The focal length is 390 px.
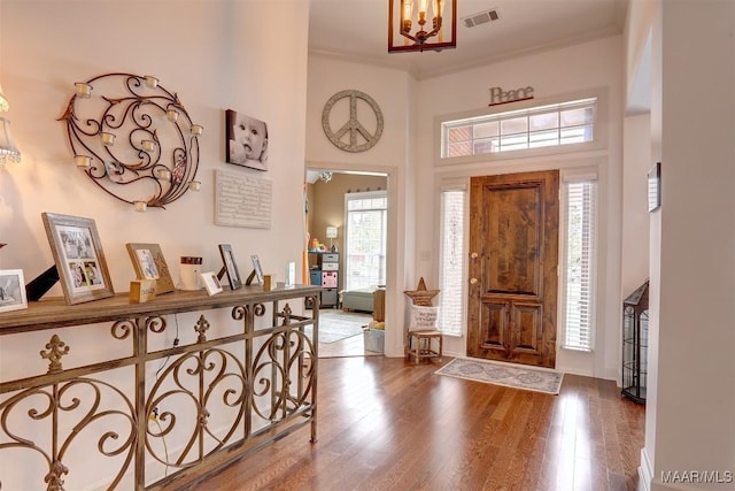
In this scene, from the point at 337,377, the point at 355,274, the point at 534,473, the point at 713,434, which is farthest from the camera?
the point at 355,274

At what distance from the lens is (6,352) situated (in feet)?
5.09

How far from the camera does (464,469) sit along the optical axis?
7.41 ft

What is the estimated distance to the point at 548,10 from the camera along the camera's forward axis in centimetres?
371

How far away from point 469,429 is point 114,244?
2.53 m

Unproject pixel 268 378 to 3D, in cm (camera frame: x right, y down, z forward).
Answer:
(-70, 93, 272)

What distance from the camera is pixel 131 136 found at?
6.52 ft

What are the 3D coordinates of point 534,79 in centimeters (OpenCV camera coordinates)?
(188, -186, 436)

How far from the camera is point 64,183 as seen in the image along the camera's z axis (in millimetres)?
1738

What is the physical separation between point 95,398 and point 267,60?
89.6 inches

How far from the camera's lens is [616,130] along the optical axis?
3.94 meters

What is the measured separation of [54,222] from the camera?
1547mm

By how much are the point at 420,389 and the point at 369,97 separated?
329 centimetres

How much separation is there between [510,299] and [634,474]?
229 cm

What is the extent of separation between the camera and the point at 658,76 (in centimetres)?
202

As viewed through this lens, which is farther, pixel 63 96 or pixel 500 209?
pixel 500 209

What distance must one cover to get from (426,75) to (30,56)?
4.15 m

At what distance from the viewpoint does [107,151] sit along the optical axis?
189cm

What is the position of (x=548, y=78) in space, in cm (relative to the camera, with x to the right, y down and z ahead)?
(200, -184, 429)

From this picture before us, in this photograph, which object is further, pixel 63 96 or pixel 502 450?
pixel 502 450

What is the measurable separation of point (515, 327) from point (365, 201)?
17.7 ft

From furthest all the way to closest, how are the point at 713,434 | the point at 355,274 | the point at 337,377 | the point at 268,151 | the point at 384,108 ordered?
the point at 355,274
the point at 384,108
the point at 337,377
the point at 268,151
the point at 713,434

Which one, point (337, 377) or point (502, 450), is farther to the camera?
point (337, 377)
